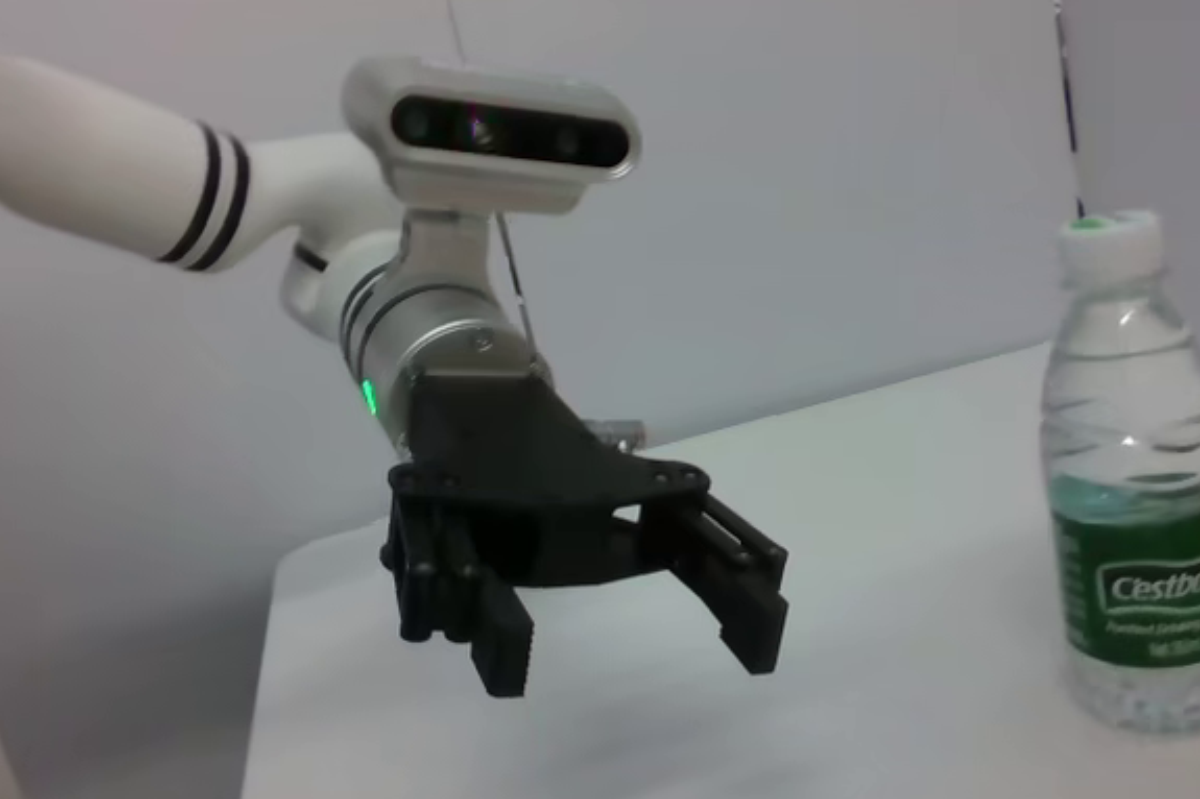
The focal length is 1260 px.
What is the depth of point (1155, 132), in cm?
80.8
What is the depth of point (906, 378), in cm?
92.5
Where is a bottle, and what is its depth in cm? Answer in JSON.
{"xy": [1144, 485], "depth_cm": 41.5}
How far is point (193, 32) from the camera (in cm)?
76.1
